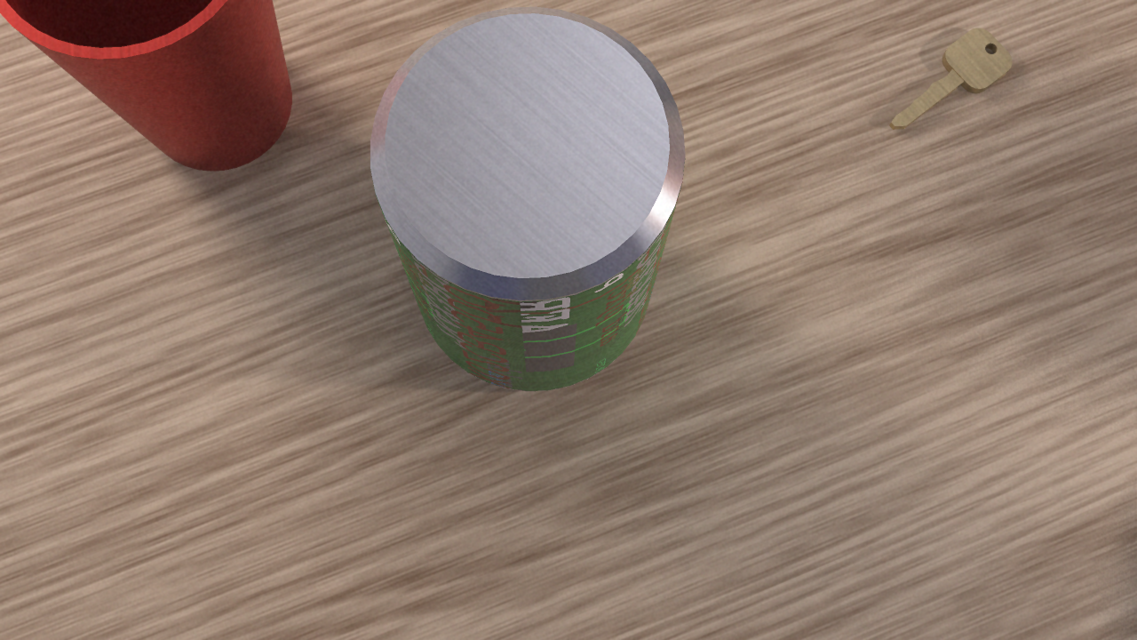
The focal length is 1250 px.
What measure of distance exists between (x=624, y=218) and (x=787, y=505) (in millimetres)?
134

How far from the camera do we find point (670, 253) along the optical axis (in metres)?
0.398

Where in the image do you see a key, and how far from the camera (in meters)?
[962, 71], 0.411 meters

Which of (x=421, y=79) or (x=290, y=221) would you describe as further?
(x=290, y=221)

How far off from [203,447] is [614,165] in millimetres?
170

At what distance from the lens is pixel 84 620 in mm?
366

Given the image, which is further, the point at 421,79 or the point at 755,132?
the point at 755,132

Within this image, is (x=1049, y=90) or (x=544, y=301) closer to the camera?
(x=544, y=301)

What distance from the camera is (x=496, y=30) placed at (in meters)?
0.296

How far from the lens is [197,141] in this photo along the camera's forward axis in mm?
372

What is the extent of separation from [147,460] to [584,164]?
0.178 metres

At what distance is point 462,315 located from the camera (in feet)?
1.017

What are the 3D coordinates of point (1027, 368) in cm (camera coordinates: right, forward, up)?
(14.3, 38.9, -1.5)

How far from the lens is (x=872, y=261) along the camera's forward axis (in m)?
0.398

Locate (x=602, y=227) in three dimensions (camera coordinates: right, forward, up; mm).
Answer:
(8, 283, 21)

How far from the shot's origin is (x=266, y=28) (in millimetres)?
347

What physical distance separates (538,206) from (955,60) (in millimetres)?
195

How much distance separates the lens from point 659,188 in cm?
28.6
